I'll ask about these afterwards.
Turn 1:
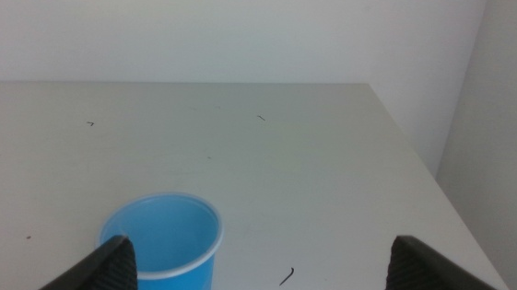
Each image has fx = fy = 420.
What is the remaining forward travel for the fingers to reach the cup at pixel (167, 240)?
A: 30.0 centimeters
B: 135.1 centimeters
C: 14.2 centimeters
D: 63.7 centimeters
C
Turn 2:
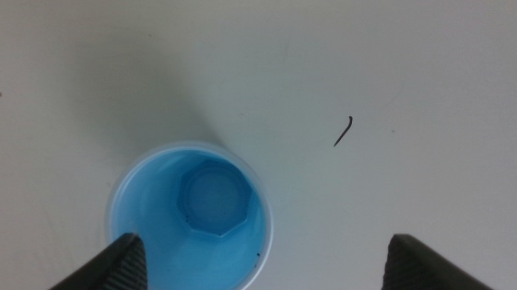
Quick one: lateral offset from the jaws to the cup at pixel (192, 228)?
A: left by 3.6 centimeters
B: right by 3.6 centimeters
A
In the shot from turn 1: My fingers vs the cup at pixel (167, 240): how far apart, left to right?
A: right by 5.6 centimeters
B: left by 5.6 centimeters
B
